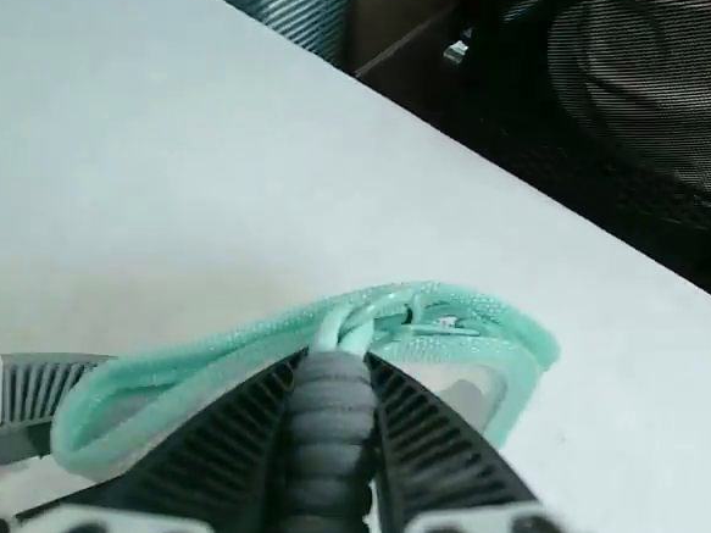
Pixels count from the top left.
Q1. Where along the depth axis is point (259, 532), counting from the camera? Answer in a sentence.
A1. The range from the camera to point (259, 532) is 0.091 m.

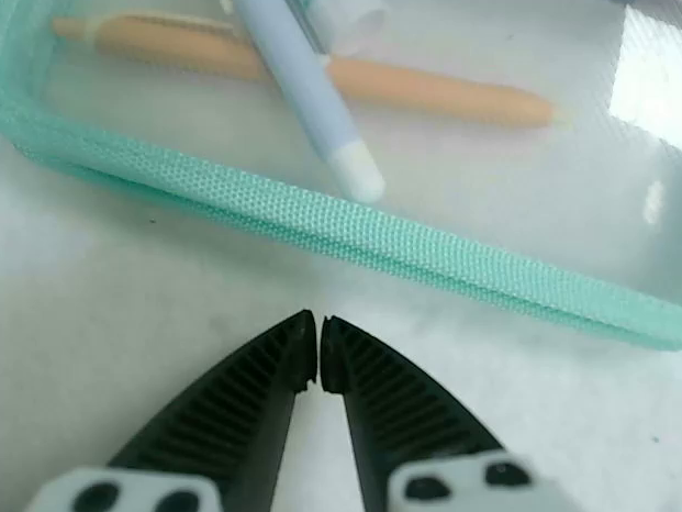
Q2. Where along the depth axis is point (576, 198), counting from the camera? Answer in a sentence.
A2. The range from the camera to point (576, 198) is 0.168 m.

